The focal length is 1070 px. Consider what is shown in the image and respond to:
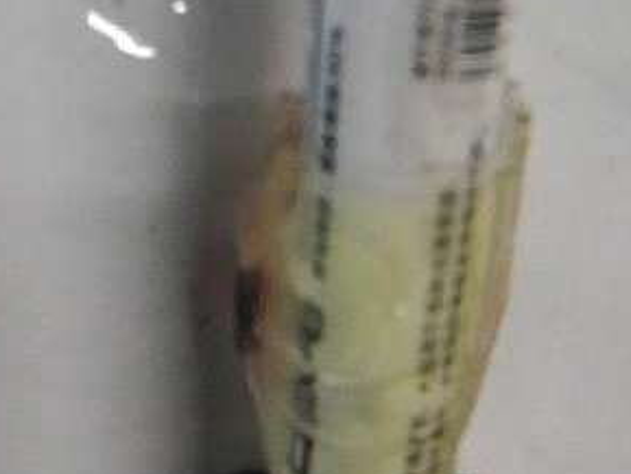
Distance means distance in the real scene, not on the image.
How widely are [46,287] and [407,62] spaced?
0.137ft

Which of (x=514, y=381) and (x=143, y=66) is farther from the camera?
(x=514, y=381)

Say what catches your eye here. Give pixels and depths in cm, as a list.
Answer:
- marker (400,317): 8.3 cm

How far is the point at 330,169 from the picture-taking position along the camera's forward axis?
0.082 meters

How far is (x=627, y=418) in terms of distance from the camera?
132mm

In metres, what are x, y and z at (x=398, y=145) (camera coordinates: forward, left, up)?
(0.079, -0.006, 0.007)

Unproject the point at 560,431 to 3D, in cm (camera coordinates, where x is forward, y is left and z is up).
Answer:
(12.9, -3.0, -2.3)

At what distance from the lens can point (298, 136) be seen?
0.094 m

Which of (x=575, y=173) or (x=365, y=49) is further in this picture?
(x=575, y=173)

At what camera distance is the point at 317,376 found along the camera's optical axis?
0.085 metres

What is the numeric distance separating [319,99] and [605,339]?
2.31 inches

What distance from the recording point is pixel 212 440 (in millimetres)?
110

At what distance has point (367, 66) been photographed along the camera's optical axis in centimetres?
7.8

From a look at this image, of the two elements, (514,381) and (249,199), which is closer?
(249,199)

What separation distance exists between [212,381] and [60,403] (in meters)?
0.015

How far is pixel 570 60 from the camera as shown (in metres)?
0.107

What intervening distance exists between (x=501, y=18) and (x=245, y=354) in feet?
0.122

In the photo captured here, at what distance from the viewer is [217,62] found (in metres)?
0.094
